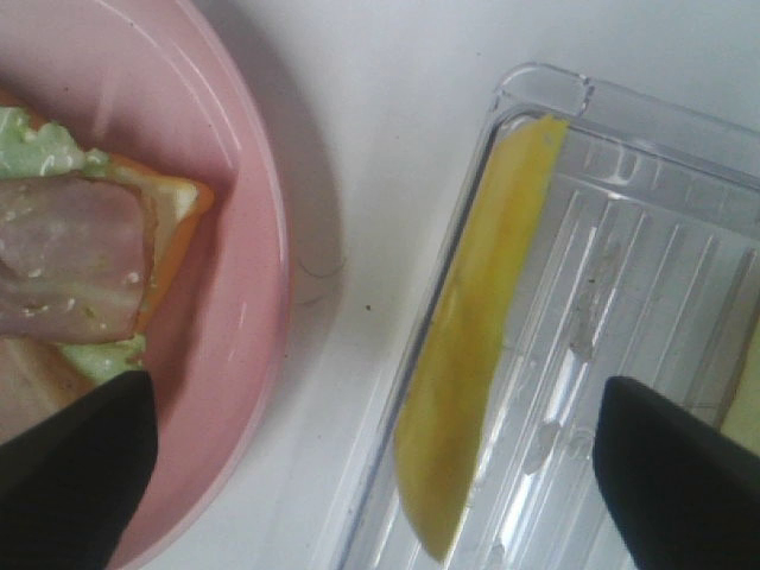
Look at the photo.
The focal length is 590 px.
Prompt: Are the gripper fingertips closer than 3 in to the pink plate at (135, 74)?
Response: nope

